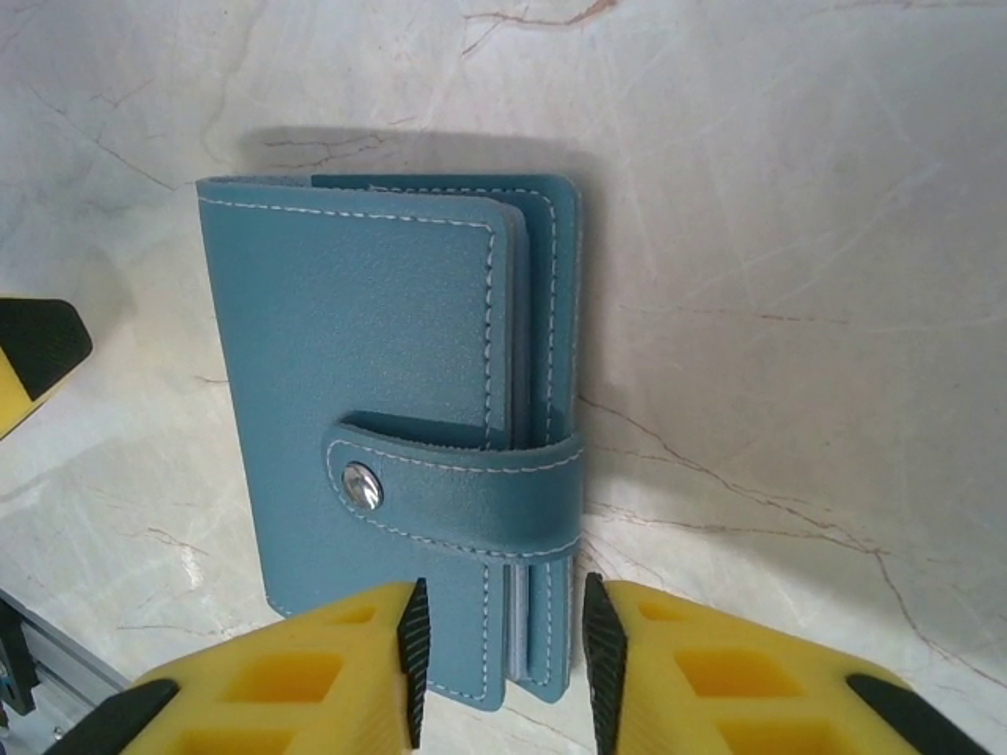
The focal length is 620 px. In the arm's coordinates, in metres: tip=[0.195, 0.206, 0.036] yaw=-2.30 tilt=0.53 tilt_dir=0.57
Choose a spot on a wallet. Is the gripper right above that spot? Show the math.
Wallet: pixel (397, 310)
Going straight down, the gripper lands at: (550, 559)
Error right in the picture ≈ -0.026 m
Error up in the picture ≈ 0.043 m
Picture right, in the arm's axes = (cos(yaw), sin(yaw)) = (cos(-2.30), sin(-2.30)) = (-0.666, -0.746)
Picture up, in the arm's axes = (-sin(yaw), cos(yaw)) = (0.746, -0.666)
Move = error right × picture right + error up × picture up = -0.026 × (-0.666, -0.746) + 0.043 × (0.746, -0.666) = (0.049, -0.009) m
Goal = tip + move = (0.195, 0.206) + (0.049, -0.009) = (0.244, 0.197) m
Length of the move = √(0.049² + (-0.009)²) = 0.050 m
Lined up (within 0.02 m)? 0.050 ≥ 0.02, so no
